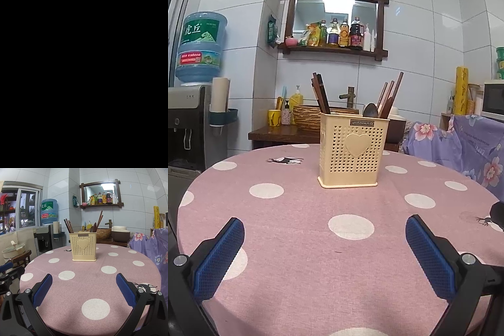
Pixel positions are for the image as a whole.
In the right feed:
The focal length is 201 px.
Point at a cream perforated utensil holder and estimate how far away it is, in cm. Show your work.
Location: (351, 154)
Edges: (351, 187), (355, 115)
Apparent span = sqrt((355 - 351)^2 + (187 - 115)^2) = 72 px
Physical span: about 15.5 cm
Distance = focal length * physical span / apparent span = 201 * 15.5 / 72 = 43.3 cm
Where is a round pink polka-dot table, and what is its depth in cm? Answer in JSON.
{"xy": [292, 268], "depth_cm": 20.3}
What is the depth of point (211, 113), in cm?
81.8
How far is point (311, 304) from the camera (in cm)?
15.8
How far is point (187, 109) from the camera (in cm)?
75.0
